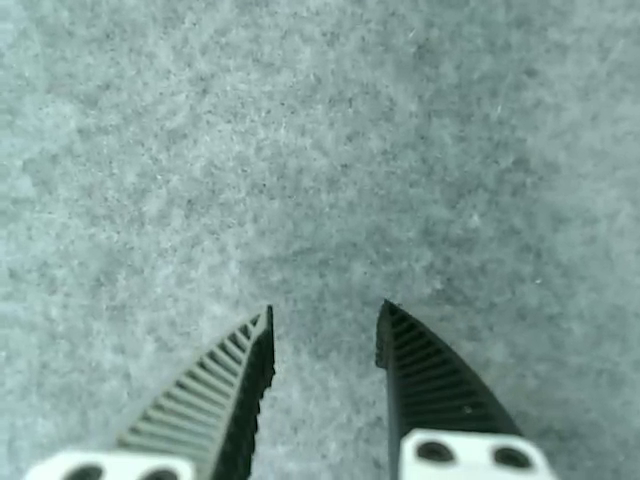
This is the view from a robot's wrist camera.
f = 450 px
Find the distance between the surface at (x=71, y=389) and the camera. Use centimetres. 14.3 centimetres
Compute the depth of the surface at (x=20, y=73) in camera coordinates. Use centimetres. 14.4 centimetres
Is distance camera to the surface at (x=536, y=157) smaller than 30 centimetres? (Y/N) Y
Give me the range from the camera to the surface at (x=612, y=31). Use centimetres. 14.3 centimetres
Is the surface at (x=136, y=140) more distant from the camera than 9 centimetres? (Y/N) Y
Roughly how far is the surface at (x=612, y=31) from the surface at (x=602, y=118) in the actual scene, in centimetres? 2.8 centimetres
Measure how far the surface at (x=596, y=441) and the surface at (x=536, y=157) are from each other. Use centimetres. 9.1 centimetres
